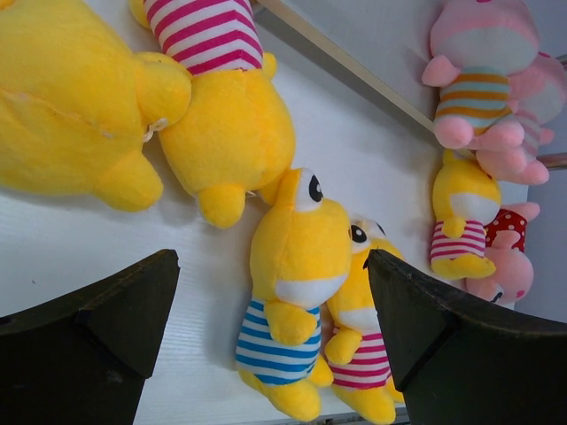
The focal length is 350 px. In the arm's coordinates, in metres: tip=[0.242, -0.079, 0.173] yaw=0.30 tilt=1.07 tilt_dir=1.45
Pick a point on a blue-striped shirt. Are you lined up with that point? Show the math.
Blue-striped shirt: at (276, 363)
Spot straight below the gripper: (156, 243)
Gap right in the picture ≈ 0.079 m
Gap up in the picture ≈ -0.098 m
Picture right, in the arm's axes = (cos(yaw), sin(yaw)) = (cos(0.30), sin(0.30)) = (0.955, 0.296)
Picture up, in the arm's axes = (-sin(yaw), cos(yaw)) = (-0.296, 0.955)
Move = gap right · picture right + gap up · picture up = 0.079 · (0.955, 0.296) + (-0.098) · (-0.296, 0.955) = (0.104, -0.070) m
New position = tip + move = (0.242, -0.079) + (0.104, -0.070) = (0.346, -0.149) m
Length of the move = √(0.104² + (-0.070)²) = 0.125 m
Lined up (within 0.02 m)? 0.125 ≥ 0.02, so no
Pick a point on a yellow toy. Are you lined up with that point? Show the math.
Yellow toy: at (299, 256)
Spot straight below the gripper: (156, 243)
Gap right in the picture ≈ 0.084 m
Gap up in the picture ≈ -0.009 m
Picture right, in the arm's axes = (cos(yaw), sin(yaw)) = (cos(0.30), sin(0.30)) = (0.955, 0.296)
Picture up, in the arm's axes = (-sin(yaw), cos(yaw)) = (-0.296, 0.955)
Move = gap right · picture right + gap up · picture up = 0.084 · (0.955, 0.296) + (-0.009) · (-0.296, 0.955) = (0.083, 0.016) m
New position = tip + move = (0.242, -0.079) + (0.083, 0.016) = (0.325, -0.063) m
Length of the move = √(0.083² + 0.016²) = 0.085 m
Lined up (within 0.02 m)? 0.085 ≥ 0.02, so no
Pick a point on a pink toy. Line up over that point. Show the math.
Pink toy: at (485, 40)
Spot straight below the gripper: (156, 243)
Gap right in the picture ≈ 0.297 m
Gap up in the picture ≈ 0.210 m
Picture right, in the arm's axes = (cos(yaw), sin(yaw)) = (cos(0.30), sin(0.30)) = (0.955, 0.296)
Picture up, in the arm's axes = (-sin(yaw), cos(yaw)) = (-0.296, 0.955)
Move = gap right · picture right + gap up · picture up = 0.297 · (0.955, 0.296) + 0.210 · (-0.296, 0.955) = (0.221, 0.288) m
New position = tip + move = (0.242, -0.079) + (0.221, 0.288) = (0.463, 0.209) m
Length of the move = √(0.221² + 0.288²) = 0.363 m
Lined up before moving (within 0.02 m)? 0.363 ≥ 0.02, so no
